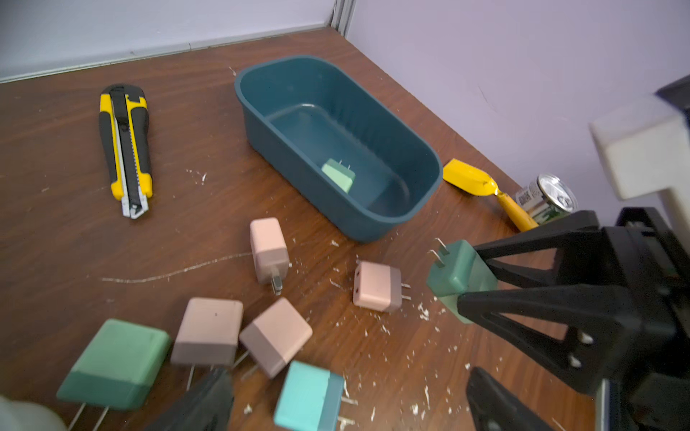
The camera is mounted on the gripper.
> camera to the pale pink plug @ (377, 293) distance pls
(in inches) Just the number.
9.4
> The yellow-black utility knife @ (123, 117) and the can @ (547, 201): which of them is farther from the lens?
can
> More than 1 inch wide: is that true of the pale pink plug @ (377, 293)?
yes
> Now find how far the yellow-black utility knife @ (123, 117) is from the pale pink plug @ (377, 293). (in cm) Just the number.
31.2
